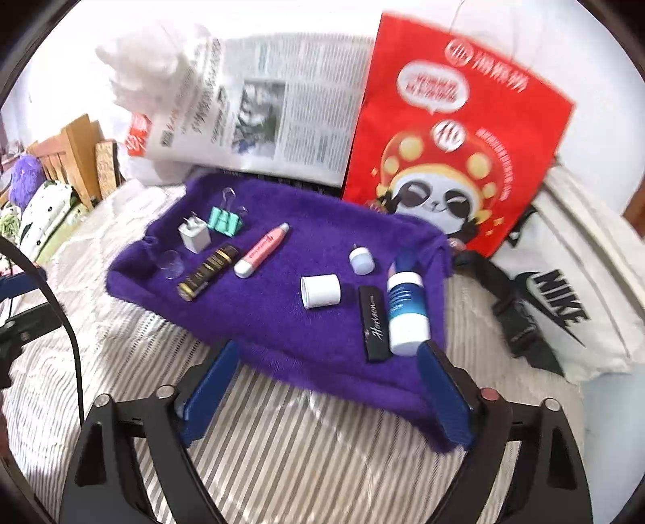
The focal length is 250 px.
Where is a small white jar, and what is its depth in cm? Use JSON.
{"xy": [362, 260], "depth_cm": 25.9}
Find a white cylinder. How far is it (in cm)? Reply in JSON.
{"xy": [321, 290], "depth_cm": 22.2}
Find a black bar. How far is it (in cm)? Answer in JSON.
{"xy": [375, 323], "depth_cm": 22.1}
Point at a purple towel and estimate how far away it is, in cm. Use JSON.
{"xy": [282, 319], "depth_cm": 22.5}
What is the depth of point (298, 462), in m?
0.151
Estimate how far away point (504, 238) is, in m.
0.271
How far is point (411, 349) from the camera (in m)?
0.201
